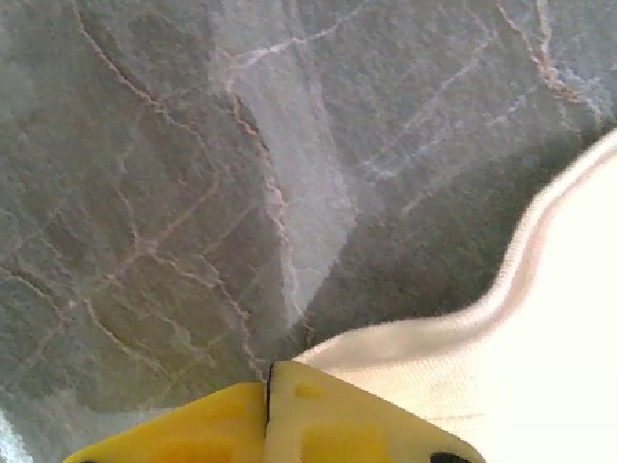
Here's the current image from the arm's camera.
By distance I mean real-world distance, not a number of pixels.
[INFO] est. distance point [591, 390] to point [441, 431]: 6.9 centimetres
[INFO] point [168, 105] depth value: 8.2 centimetres
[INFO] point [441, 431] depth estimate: 7.2 centimetres
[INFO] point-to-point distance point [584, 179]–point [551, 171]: 0.8 centimetres
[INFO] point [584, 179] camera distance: 11.2 centimetres
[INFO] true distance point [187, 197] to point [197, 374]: 3.3 centimetres
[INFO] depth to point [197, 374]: 9.9 centimetres
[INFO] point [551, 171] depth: 11.0 centimetres
